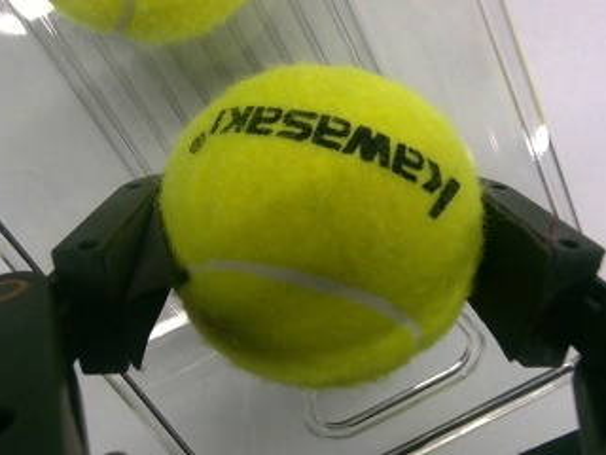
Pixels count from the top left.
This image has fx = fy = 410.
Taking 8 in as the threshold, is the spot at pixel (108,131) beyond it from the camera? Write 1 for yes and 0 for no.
0

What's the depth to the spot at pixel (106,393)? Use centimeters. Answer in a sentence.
The range from the camera to the spot at pixel (106,393) is 17.0 cm.

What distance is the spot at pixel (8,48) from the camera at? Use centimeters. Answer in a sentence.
From where the picture was taken, the spot at pixel (8,48) is about 12.8 cm away.

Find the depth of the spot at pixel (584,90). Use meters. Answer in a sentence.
The depth of the spot at pixel (584,90) is 0.151 m.

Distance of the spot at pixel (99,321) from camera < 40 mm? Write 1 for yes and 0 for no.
0

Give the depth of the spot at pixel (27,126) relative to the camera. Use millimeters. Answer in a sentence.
From the viewpoint of this photo, the spot at pixel (27,126) is 136 mm away.

